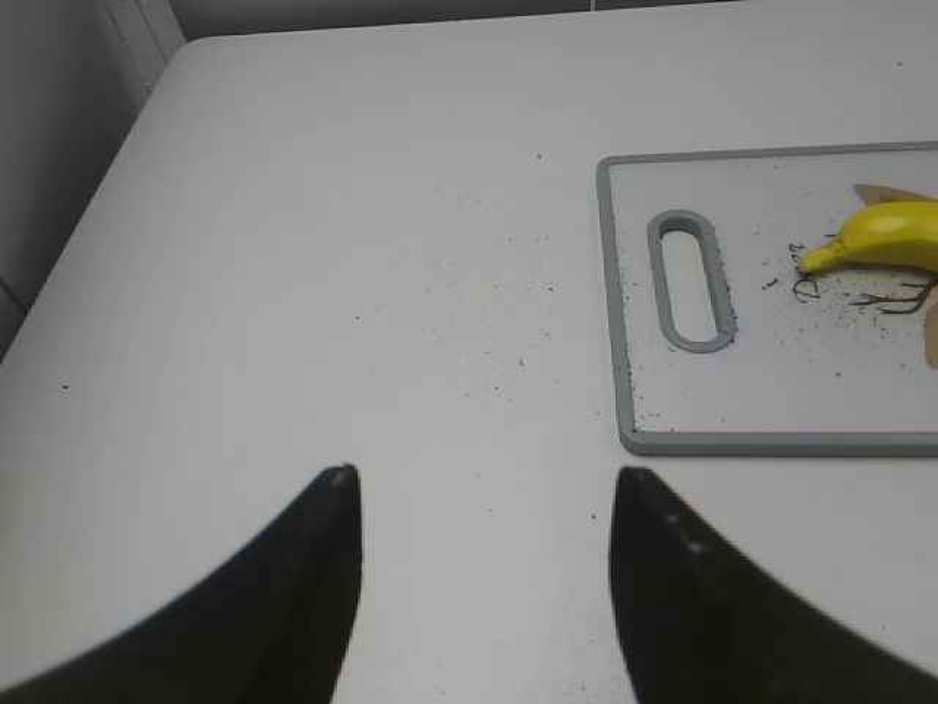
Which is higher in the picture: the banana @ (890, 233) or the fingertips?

The banana @ (890, 233)

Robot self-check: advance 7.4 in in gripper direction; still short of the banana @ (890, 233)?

Yes

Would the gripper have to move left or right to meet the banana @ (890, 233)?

right

